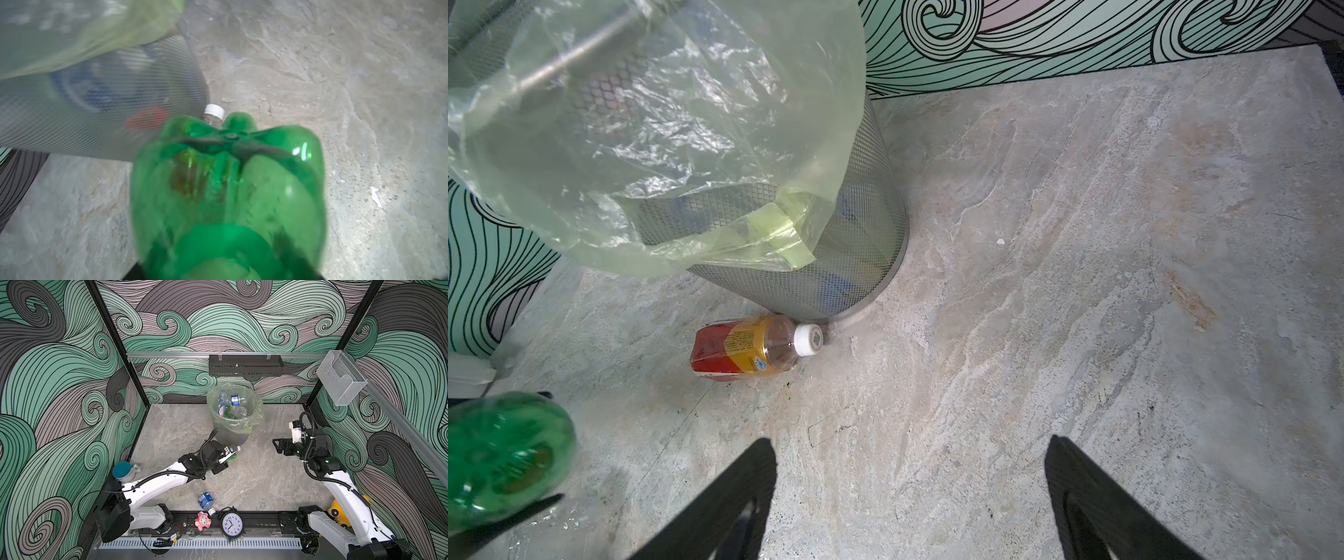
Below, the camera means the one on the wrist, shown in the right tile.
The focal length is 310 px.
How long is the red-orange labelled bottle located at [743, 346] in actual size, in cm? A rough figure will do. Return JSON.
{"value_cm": 13}

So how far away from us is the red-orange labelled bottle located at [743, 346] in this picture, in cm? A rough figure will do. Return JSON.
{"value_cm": 32}

